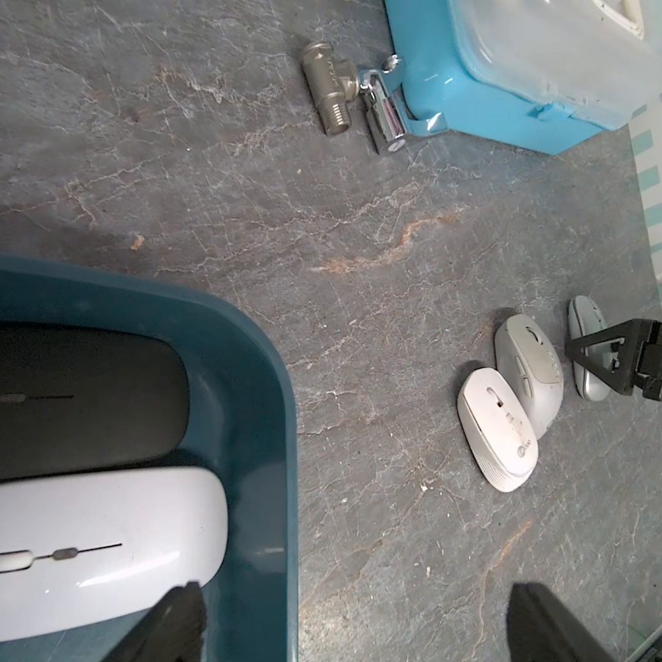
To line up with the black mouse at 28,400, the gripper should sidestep left.
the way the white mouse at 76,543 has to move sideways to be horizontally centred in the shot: right.
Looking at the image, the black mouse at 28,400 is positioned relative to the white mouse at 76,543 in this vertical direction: up.
